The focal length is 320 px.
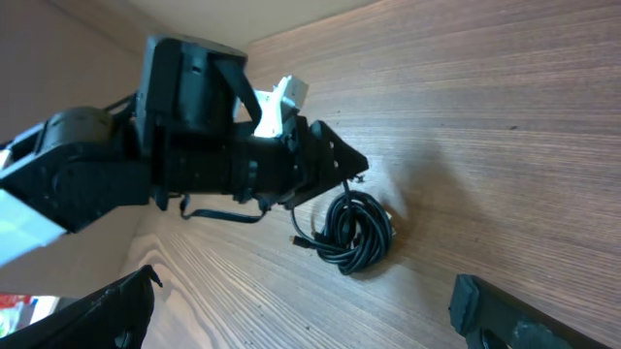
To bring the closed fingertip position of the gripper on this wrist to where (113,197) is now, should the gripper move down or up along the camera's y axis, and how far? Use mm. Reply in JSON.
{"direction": "up", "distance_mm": 19}

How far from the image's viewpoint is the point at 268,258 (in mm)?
498

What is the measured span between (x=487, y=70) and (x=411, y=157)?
0.13 m

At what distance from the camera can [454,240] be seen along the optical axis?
1.057 feet

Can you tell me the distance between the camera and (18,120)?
716 millimetres

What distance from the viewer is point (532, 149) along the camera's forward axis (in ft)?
0.99

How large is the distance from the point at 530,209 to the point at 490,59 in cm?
18.2

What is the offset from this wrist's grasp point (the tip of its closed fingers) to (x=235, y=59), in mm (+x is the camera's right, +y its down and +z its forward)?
(-51, -115, 126)

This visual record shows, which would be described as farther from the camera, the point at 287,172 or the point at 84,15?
the point at 84,15

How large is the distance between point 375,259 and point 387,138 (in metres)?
0.16

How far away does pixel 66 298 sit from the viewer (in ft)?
2.73

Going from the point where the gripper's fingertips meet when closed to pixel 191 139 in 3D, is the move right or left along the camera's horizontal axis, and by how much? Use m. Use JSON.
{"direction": "left", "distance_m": 0.087}

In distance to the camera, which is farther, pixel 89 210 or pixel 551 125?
pixel 551 125

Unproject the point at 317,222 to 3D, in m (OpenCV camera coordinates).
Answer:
(0.015, 0.070, 0.454)

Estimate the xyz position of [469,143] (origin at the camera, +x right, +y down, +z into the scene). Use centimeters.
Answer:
(17.8, -3.3, 34.5)

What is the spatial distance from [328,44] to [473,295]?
57.1cm

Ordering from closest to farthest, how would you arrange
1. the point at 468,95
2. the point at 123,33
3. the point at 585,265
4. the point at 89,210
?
the point at 89,210 < the point at 585,265 < the point at 468,95 < the point at 123,33

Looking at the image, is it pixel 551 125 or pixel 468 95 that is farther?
pixel 468 95

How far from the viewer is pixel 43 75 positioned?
28.76 inches

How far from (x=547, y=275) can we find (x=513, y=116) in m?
0.16

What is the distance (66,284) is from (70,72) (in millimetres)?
549

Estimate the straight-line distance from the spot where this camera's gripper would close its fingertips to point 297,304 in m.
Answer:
0.36

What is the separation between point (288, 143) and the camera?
0.29 meters

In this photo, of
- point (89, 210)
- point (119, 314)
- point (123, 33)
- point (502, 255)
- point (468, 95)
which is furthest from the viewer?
point (123, 33)

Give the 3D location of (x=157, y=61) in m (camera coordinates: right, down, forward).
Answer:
(-0.096, -0.073, 0.201)

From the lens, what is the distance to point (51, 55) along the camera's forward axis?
2.415 feet

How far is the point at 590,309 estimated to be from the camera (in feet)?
0.79
